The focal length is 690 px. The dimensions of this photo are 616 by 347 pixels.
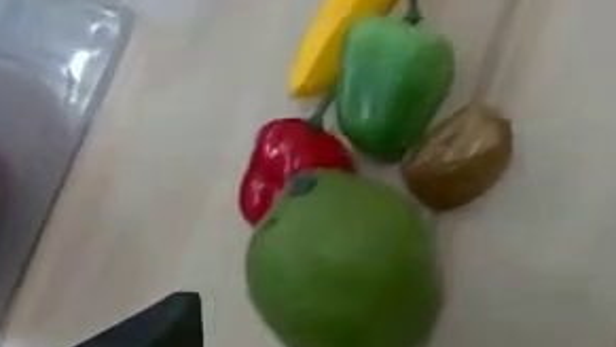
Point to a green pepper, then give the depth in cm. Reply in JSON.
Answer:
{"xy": [394, 81], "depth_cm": 17.7}

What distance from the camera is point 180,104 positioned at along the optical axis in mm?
244

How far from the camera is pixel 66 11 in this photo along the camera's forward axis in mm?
239

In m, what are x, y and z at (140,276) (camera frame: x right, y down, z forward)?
(-0.056, 0.035, 0.233)

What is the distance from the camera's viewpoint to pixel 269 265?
0.15 metres

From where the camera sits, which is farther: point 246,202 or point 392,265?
point 246,202

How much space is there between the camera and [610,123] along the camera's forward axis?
0.563 feet

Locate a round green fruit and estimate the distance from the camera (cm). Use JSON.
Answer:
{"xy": [341, 271], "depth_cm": 14.9}

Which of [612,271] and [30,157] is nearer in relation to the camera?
[612,271]

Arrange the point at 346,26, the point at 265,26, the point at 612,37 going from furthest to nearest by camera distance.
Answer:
the point at 265,26 > the point at 346,26 > the point at 612,37

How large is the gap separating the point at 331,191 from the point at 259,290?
0.03m

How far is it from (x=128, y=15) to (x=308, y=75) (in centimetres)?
9.7

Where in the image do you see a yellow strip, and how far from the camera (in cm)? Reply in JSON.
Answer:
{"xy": [356, 3], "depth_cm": 20.1}

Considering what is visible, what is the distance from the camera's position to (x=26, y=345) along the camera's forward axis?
0.822 ft

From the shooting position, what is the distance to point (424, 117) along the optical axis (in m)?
0.18

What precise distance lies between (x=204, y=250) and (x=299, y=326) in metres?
0.08

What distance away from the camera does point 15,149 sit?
0.24 metres

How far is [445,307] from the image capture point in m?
0.18

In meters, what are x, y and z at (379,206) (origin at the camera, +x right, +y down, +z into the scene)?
(0.017, 0.008, 0.158)

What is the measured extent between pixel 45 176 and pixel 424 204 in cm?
14.5
